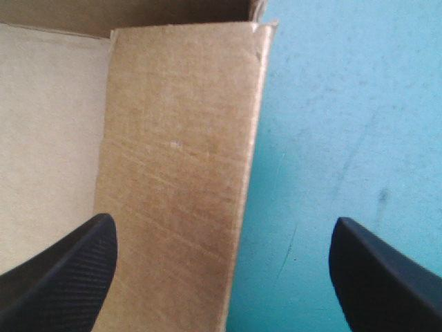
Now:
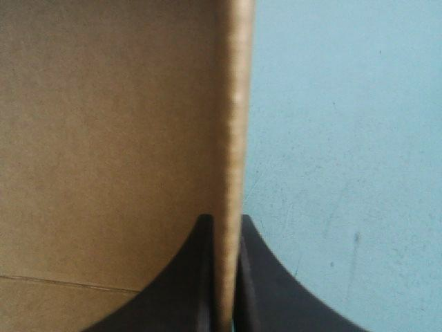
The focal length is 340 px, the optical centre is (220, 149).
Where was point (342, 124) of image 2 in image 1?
[375, 11]
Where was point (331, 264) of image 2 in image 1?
hidden
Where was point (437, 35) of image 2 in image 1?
out of view
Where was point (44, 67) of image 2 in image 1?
out of view
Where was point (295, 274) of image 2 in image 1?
[289, 249]
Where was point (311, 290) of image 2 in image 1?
[311, 269]
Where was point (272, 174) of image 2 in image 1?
hidden
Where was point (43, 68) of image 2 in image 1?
out of view
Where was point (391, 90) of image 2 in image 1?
out of view
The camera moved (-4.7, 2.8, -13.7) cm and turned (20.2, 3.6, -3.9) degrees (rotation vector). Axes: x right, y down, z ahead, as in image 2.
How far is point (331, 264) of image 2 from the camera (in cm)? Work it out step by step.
In image 1: hidden, so can't triangulate
Estimated depth: about 34.2 cm
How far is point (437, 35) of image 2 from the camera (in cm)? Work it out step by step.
In image 1: out of view, so can't triangulate
Estimated depth: about 41.2 cm
